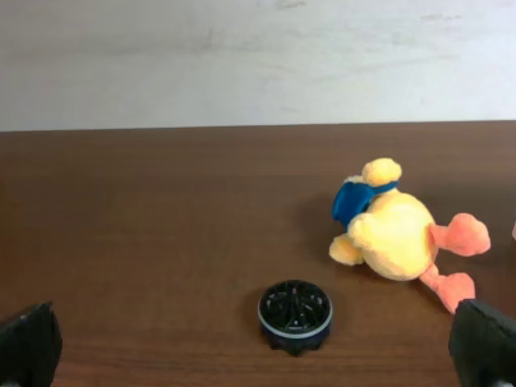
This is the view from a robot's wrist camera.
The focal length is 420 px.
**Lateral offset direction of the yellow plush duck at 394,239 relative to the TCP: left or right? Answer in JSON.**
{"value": "right"}

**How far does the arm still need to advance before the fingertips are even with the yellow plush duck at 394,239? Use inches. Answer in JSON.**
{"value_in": 7.2}

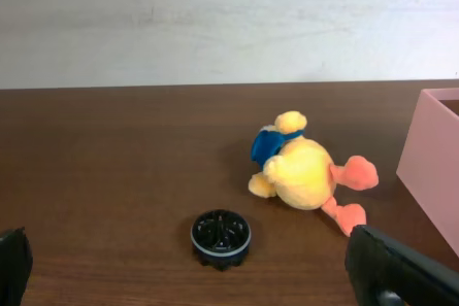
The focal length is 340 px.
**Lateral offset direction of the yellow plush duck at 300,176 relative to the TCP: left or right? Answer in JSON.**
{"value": "right"}

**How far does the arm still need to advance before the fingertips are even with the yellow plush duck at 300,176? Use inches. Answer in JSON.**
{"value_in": 7.2}

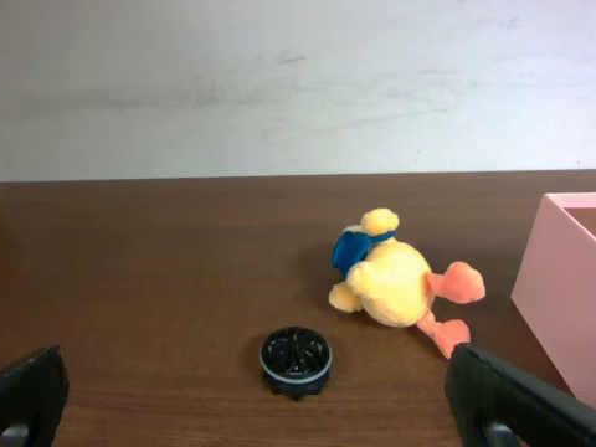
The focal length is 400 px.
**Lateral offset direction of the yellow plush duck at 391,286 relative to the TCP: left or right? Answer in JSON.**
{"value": "right"}

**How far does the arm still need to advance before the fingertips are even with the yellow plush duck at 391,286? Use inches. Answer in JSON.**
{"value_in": 7.2}

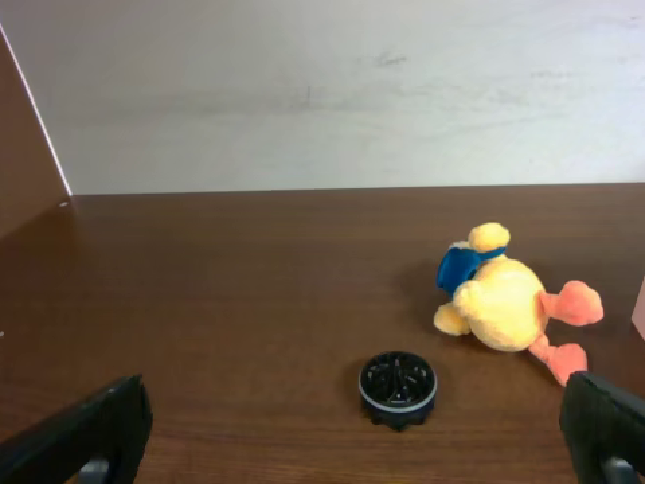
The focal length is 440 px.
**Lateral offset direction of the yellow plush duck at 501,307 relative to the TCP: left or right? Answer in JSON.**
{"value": "right"}

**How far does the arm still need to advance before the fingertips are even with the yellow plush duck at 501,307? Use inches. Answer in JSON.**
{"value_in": 7.2}

